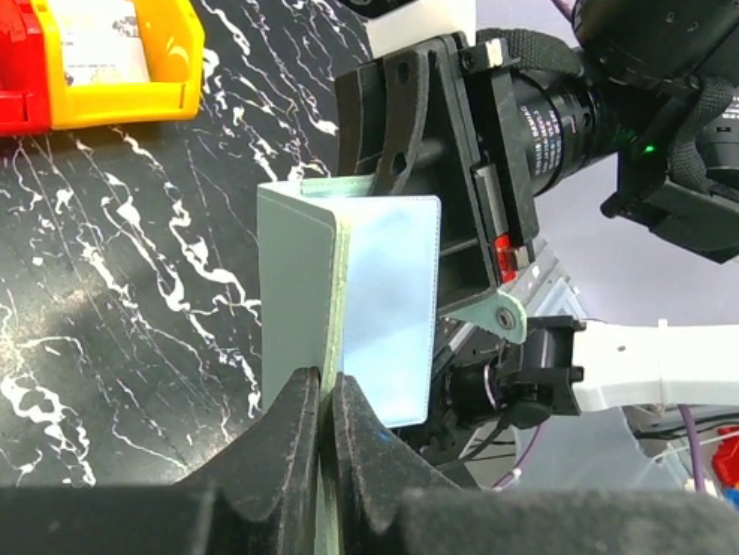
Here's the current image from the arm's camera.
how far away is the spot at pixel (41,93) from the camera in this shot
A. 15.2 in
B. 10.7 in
A
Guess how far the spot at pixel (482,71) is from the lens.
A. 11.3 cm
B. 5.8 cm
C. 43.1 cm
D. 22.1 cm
D
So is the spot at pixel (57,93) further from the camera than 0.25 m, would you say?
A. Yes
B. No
A
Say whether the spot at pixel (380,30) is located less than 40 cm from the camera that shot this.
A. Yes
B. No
A
